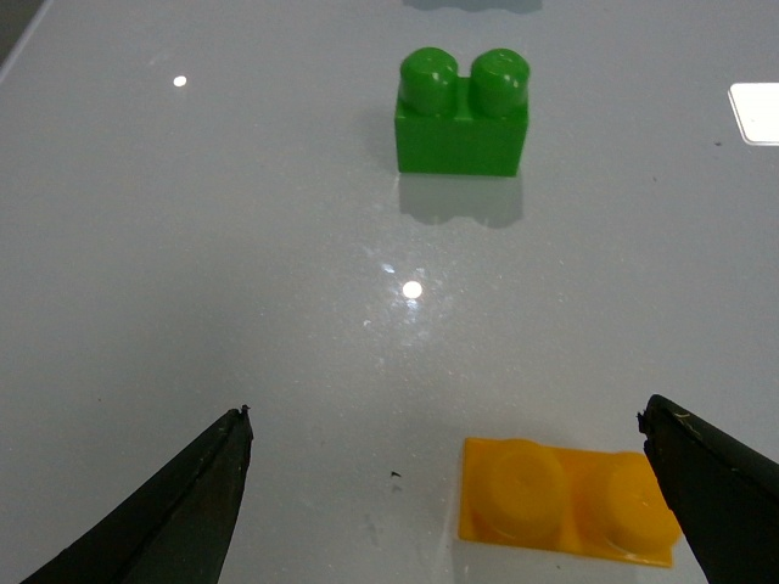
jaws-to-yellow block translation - Right: 42 millimeters, down: 52 millimeters and forward: 15 millimeters
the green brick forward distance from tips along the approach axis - 159 millimeters
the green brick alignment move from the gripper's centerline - Right: 25 millimeters and up: 32 millimeters
